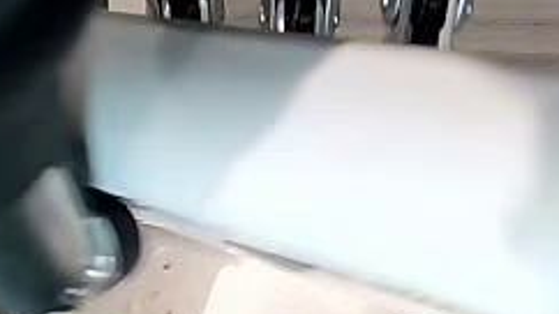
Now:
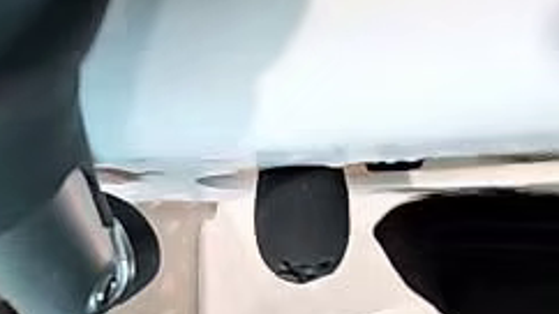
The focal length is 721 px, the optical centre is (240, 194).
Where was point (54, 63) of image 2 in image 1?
on the gripper
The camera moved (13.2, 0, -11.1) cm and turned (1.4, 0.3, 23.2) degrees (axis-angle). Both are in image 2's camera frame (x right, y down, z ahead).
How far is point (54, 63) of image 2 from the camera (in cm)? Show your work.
Match in image 1: it moves with the camera, so can't triangulate
Estimated depth ≈ 6.8 cm
